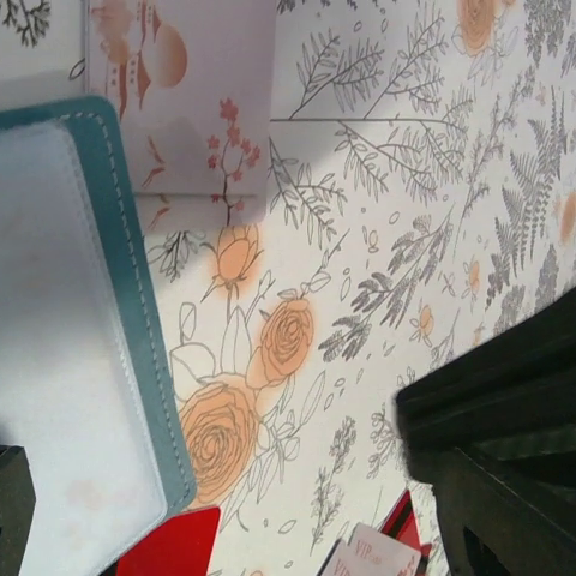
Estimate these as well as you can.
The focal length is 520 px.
Which thirds line would the pale pink VIP card @ <179, 54> have to cross the centre of the frame to reach: right or left?
(1) right
(2) left
1

A crop window starts centred on the image; to move it farther from the red card @ <172, 552>, should it slide left or right?
(1) right
(2) left
1

After a horizontal flip of this frame, like a selfie preview, where would the pale pink VIP card @ <179, 54> appear: left or right?
(1) right
(2) left
1

